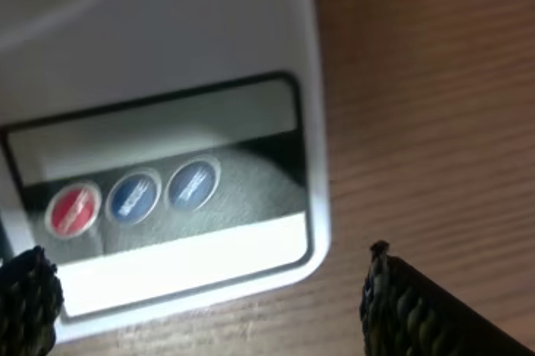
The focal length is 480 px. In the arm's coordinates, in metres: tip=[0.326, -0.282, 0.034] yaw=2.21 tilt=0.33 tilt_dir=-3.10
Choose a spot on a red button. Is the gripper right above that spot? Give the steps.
Red button: at (72, 211)
Where the gripper would land: (192, 233)
Gap right in the image ≈ -0.028 m
Gap up in the image ≈ 0.008 m
Image right, in the arm's axes = (cos(yaw), sin(yaw)) = (cos(2.21), sin(2.21)) = (-0.597, 0.803)
Image up, in the arm's axes = (-sin(yaw), cos(yaw)) = (-0.803, -0.597)
Move = gap right × image right + gap up × image up = -0.028 × (-0.597, 0.803) + 0.008 × (-0.803, -0.597) = (0.010, -0.027) m
New position = tip + move = (0.326, -0.282) + (0.010, -0.027) = (0.336, -0.309) m
Length of the move = √(0.010² + (-0.027)²) = 0.029 m
Lined up (within 0.02 m)? 0.029 ≥ 0.02, so no
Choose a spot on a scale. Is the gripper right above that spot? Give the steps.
Scale: at (32, 79)
Where the gripper would land: (192, 233)
Gap right in the image ≈ -0.034 m
Gap up in the image ≈ 0.039 m
Image right, in the arm's axes = (cos(yaw), sin(yaw)) = (cos(2.21), sin(2.21)) = (-0.597, 0.803)
Image up, in the arm's axes = (-sin(yaw), cos(yaw)) = (-0.803, -0.597)
Move = gap right × image right + gap up × image up = -0.034 × (-0.597, 0.803) + 0.039 × (-0.803, -0.597) = (-0.011, -0.051) m
New position = tip + move = (0.326, -0.282) + (-0.011, -0.051) = (0.315, -0.333) m
Length of the move = √((-0.011)² + (-0.051)²) = 0.052 m
Lined up (within 0.02 m)? 0.052 ≥ 0.02, so no
